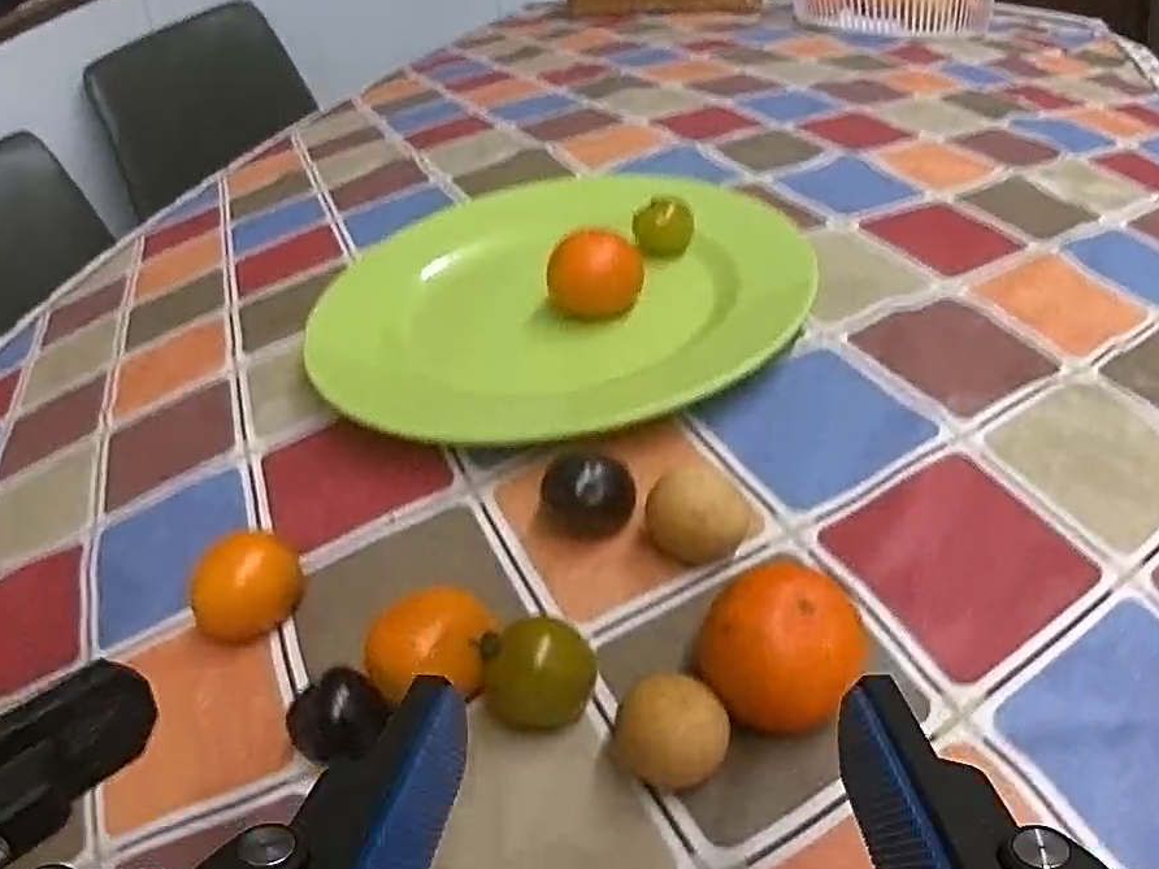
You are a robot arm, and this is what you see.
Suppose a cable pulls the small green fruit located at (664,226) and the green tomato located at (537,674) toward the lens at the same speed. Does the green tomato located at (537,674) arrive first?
Yes
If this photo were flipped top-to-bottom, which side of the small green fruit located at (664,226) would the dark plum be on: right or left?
Left
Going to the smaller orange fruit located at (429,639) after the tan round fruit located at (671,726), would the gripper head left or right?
Left
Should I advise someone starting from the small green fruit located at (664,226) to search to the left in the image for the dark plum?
Yes
